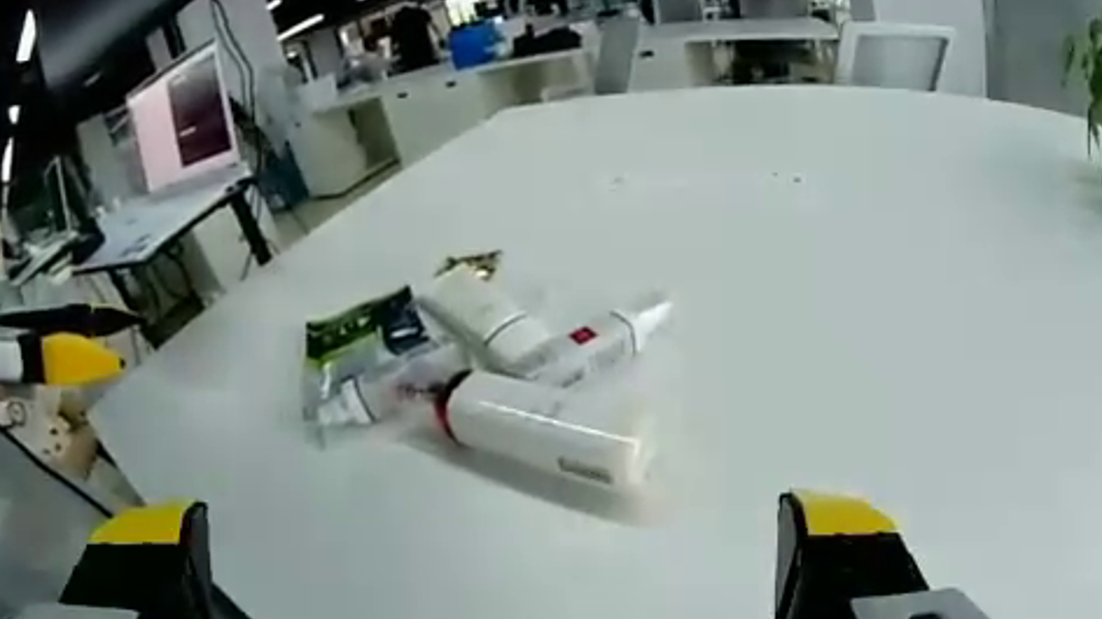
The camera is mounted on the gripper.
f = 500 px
### Can you estimate how wide the small bottle @ (540,426) actually is in cm? Tell me briefly.
roughly 4.4 centimetres

